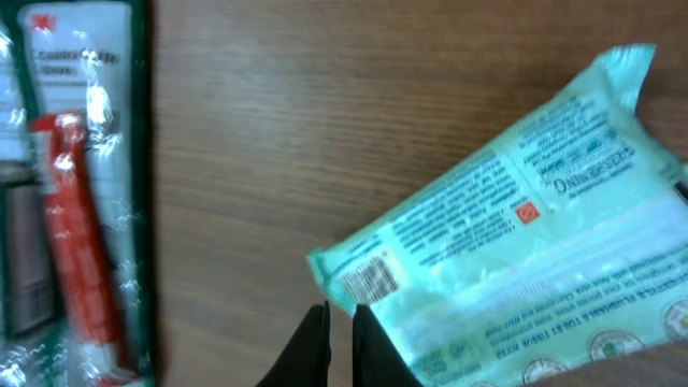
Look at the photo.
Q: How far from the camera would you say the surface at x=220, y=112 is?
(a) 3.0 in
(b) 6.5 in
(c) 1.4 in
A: (b)
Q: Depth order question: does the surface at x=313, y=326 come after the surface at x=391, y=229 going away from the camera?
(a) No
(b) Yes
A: (a)
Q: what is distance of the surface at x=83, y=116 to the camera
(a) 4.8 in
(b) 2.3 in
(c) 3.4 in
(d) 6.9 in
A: (d)
